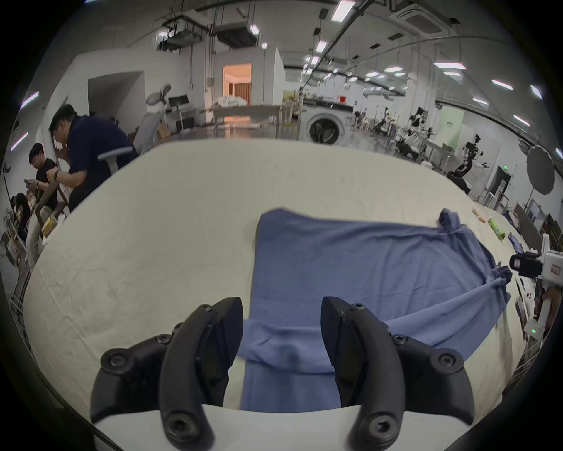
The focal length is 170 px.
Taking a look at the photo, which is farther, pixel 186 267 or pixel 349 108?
pixel 349 108

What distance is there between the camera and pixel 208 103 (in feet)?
15.319

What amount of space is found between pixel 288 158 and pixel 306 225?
14.56 inches

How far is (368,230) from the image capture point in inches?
11.43

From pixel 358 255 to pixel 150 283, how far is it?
330 mm

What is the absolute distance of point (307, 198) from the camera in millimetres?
371

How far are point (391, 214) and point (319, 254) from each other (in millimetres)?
239

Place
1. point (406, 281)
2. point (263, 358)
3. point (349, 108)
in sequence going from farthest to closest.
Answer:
point (349, 108) → point (406, 281) → point (263, 358)

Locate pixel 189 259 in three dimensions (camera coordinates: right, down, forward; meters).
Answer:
(-0.143, 0.051, 0.229)

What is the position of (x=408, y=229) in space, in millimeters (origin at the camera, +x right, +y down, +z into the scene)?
(277, 8, 296)

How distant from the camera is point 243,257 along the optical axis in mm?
242

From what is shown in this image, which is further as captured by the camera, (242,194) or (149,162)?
(149,162)

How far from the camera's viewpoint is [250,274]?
22.2 cm

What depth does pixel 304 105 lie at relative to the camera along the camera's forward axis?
1473mm

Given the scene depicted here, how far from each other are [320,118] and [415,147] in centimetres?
393.9

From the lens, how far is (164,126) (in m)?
3.616

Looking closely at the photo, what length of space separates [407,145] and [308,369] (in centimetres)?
518.3

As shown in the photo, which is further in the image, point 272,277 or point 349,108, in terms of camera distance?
point 349,108

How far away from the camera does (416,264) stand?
0.240m

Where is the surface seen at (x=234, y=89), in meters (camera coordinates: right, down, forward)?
(-1.822, -5.213, 4.775)

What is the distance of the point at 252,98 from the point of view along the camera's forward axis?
5.003 metres

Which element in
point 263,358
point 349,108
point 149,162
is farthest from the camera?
point 349,108

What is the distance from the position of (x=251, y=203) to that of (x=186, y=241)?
152 millimetres
